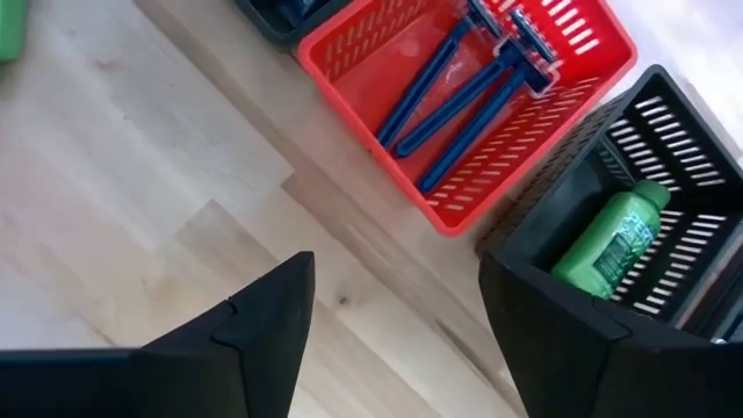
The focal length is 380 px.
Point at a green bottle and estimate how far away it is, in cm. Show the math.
Position in the image: (607, 250)
Opposite edges: (594, 219), (640, 256)
Size in pixels = sqrt((640 - 594)^2 + (256 - 219)^2) = 59 px
Physical size ≈ 3.7 cm
Depth = focal length * physical size / size in pixels = 380 * 3.7 / 59 = 23.8 cm
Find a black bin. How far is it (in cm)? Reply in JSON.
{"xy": [643, 138], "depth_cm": 24.8}
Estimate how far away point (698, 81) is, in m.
0.286
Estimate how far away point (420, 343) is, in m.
0.234
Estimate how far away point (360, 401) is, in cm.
22.5
